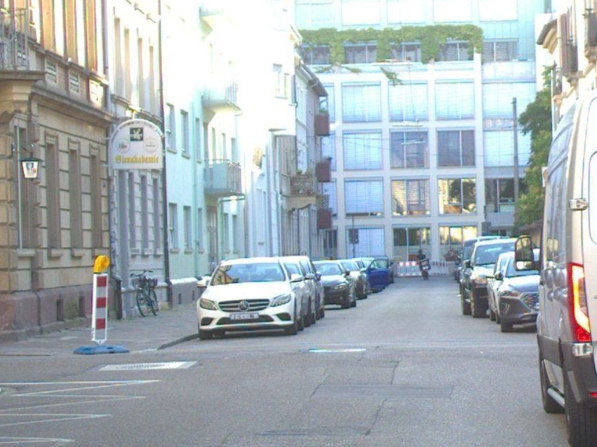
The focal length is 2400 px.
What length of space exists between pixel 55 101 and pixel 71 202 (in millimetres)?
2818

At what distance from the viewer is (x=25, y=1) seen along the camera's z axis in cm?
4125

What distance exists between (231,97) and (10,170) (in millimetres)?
35230

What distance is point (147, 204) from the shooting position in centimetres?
5631

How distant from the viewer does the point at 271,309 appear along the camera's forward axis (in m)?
43.7

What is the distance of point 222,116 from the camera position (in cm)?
7515

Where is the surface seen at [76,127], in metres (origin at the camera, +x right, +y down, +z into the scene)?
(-4.30, -1.85, 47.19)

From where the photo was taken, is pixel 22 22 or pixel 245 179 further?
pixel 245 179

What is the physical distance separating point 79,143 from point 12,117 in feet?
21.2

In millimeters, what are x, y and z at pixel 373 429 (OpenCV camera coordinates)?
(615, 1676, 19685)

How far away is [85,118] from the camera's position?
47840 mm

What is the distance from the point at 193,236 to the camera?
67905 mm

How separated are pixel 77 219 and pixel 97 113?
10.3 ft

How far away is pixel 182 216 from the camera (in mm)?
63955

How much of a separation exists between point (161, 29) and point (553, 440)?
42.7 meters

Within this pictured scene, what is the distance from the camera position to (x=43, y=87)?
132 feet

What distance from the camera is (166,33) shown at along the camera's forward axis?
203ft

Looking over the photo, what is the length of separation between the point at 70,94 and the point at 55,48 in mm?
1267

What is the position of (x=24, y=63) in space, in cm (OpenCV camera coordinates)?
(-460, -268, 4088)
